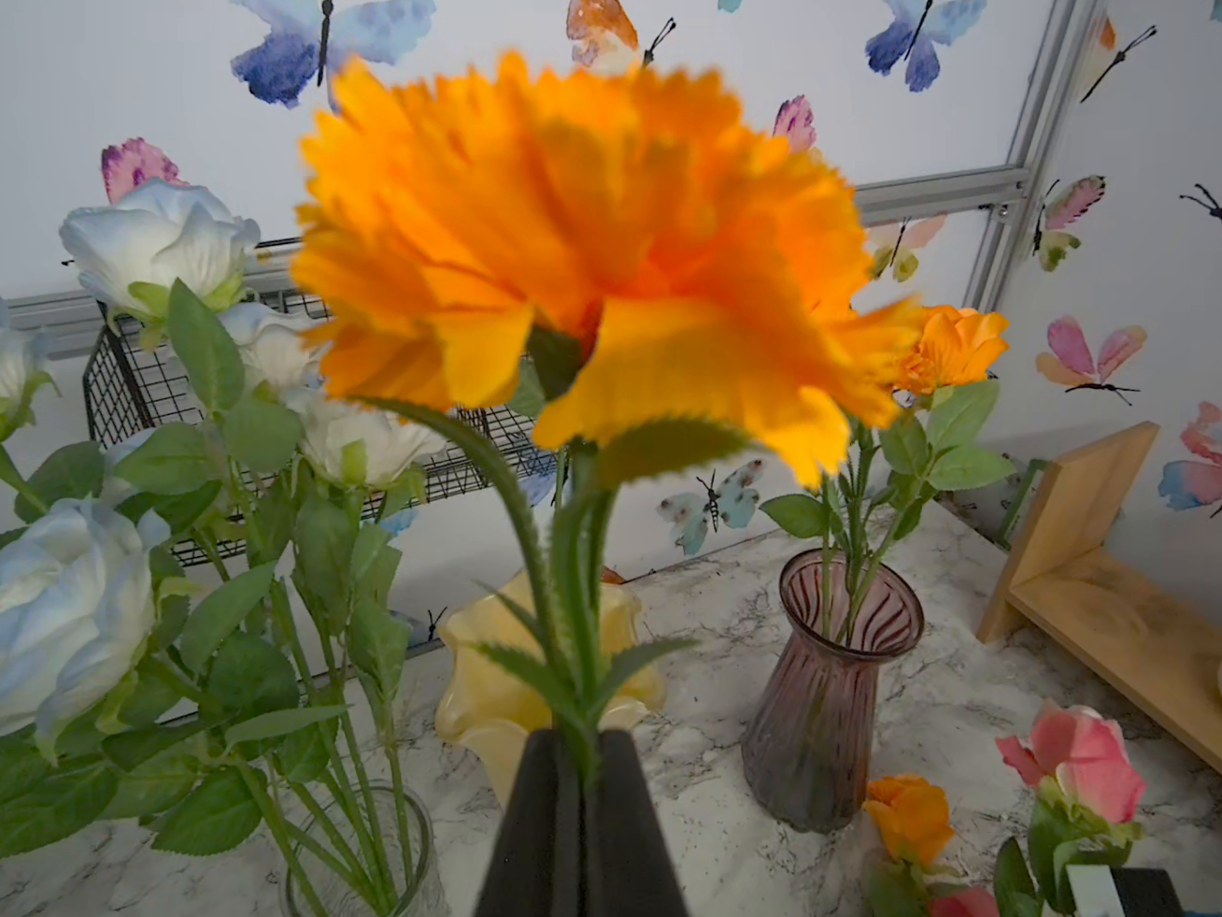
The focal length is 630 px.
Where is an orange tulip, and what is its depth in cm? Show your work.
Pixel: (909, 807)
Edge pixels: (880, 835), (945, 799)
Span in the image = √((945 − 880)² + (835 − 799)²) = 74 px
Physical span ≈ 6.1 cm
Depth = focal length × physical span ÷ span in the image = 630 × 6.1 ÷ 74 = 51.9 cm
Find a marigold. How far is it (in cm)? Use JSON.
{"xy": [965, 336], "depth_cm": 43.6}
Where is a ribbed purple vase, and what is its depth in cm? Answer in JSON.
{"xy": [809, 737], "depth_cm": 47.8}
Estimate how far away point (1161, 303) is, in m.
0.673
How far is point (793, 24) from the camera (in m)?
0.564
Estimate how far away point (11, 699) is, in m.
0.191
